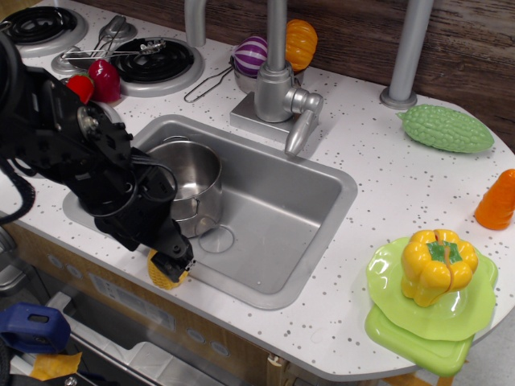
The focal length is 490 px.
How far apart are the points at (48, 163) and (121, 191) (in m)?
0.056
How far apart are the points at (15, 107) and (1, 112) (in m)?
0.006
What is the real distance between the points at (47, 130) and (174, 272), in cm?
17.1
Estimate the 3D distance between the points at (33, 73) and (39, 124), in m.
0.025
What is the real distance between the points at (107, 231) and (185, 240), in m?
0.070
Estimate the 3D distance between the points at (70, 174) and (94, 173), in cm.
1.4
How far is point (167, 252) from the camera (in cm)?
34.3
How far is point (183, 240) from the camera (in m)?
0.363
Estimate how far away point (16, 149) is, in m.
0.234
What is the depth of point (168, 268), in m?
0.360
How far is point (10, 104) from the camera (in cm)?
19.2
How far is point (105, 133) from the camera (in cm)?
28.2
